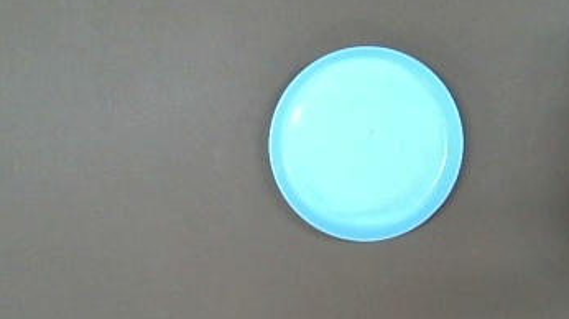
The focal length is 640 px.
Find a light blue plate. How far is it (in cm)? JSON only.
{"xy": [367, 132], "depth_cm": 62.0}
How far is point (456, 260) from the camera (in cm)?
64.2
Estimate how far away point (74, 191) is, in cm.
64.9
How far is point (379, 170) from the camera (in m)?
0.62
